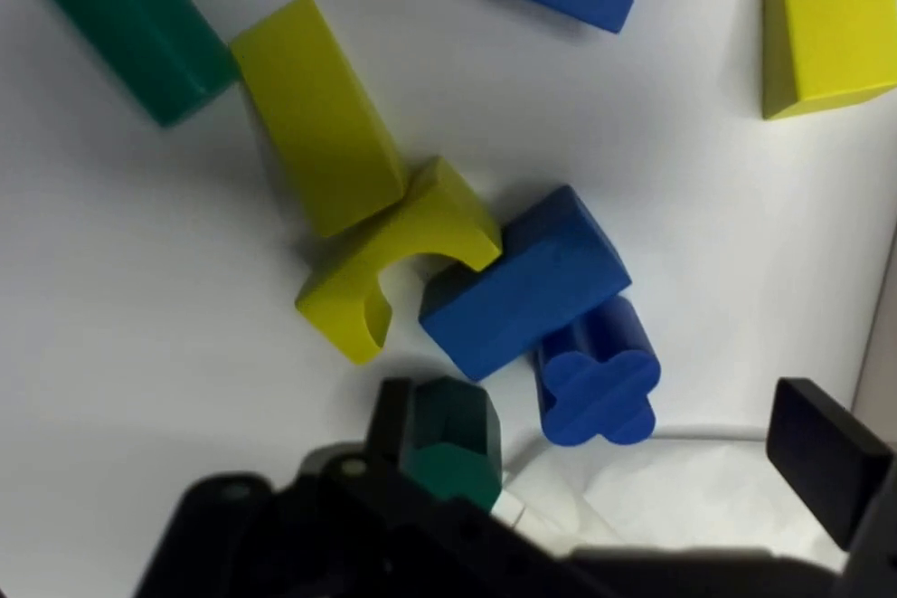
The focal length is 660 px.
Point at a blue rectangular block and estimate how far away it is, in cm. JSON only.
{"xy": [526, 285], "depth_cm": 18.9}
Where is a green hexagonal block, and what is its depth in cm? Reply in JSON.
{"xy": [459, 443], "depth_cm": 20.4}
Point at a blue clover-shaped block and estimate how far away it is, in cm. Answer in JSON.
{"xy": [600, 398], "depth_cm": 18.7}
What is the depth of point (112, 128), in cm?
20.4
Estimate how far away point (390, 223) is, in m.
0.182
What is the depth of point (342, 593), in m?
0.116
